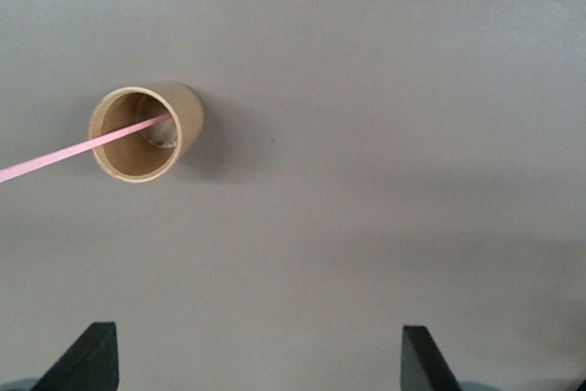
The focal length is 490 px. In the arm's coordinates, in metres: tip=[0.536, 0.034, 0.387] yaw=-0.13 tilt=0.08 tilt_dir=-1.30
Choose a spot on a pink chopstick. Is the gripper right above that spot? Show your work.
Pink chopstick: pixel (6, 174)
Where the gripper would land: (273, 149)
Error right in the image ≈ -0.175 m
Error up in the image ≈ 0.024 m, ignoring height (the point only appears below the landing spot because of the viewpoint)
Image right, in the arm's axes = (cos(yaw), sin(yaw)) = (cos(-0.13), sin(-0.13)) = (0.992, -0.130)
Image up, in the arm's axes = (-sin(yaw), cos(yaw)) = (0.130, 0.992)
Move = error right * image right + error up * image up = -0.175 * (0.992, -0.130) + 0.024 * (0.130, 0.992) = (-0.170, 0.047) m
Target = tip + move = (0.536, 0.034) + (-0.170, 0.047) = (0.366, 0.081) m
Length of the move = sqrt((-0.170)^2 + 0.047^2) = 0.176 m
Lined up (within 0.02 m)? 0.176 >= 0.02, so no
